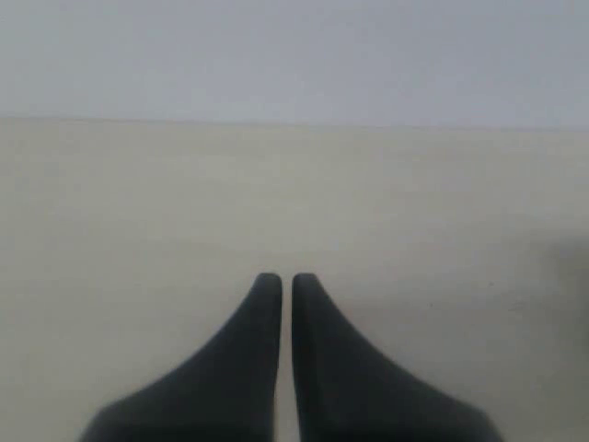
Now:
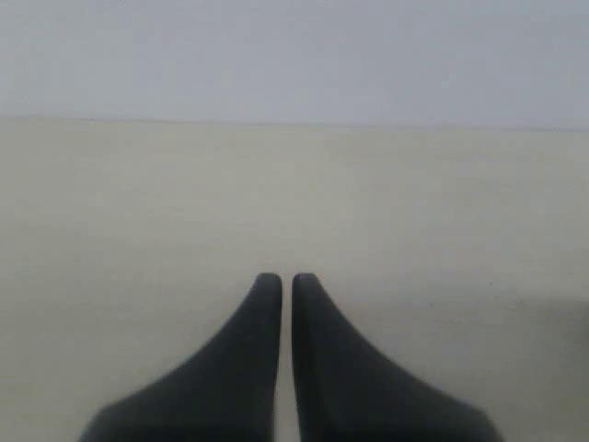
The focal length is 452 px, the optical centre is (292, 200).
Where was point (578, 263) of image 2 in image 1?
[578, 263]
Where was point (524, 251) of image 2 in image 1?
[523, 251]
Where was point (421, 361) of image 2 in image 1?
[419, 361]
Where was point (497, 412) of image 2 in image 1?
[496, 412]
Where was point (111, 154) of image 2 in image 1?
[111, 153]
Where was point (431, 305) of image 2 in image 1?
[430, 305]
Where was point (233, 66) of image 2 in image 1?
[232, 66]
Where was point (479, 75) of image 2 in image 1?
[478, 75]
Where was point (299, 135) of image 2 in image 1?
[299, 135]
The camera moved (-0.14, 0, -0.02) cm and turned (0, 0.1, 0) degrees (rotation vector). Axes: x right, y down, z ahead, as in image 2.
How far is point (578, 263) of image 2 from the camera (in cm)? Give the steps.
Match in image 1: (578, 263)
Lens distortion: small
Corrected for the turn = (578, 263) rotated by (0, -0.1, 0) degrees = (577, 263)
Shift in x = 577 − 578 = -1 px, too small to triangulate
Estimated depth ≈ 42.4 cm
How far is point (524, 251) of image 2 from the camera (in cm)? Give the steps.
Match in image 1: (523, 251)
Lens distortion: small
Corrected for the turn = (523, 251) rotated by (0, -0.1, 0) degrees = (522, 251)
Shift in x = 522 − 524 = -2 px, too small to triangulate
Estimated depth ≈ 43.8 cm
